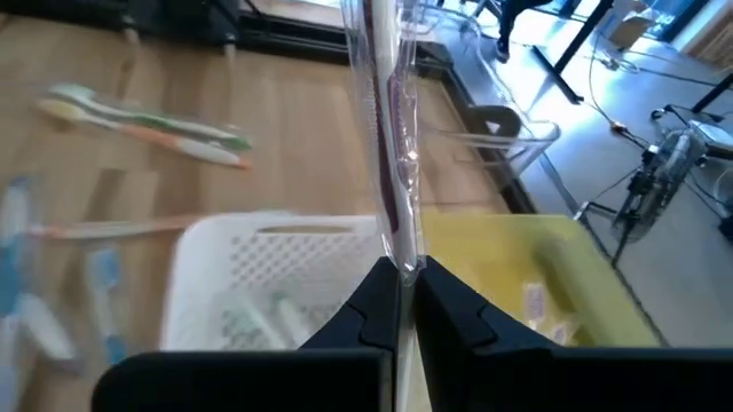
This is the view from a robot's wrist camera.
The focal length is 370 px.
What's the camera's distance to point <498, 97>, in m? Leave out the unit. 0.511
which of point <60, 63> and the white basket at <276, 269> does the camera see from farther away point <60, 63>
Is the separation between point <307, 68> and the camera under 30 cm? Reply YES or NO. NO
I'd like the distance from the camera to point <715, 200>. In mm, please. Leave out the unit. 2401
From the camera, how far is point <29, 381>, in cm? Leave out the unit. 21.0
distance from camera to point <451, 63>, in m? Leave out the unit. 0.572
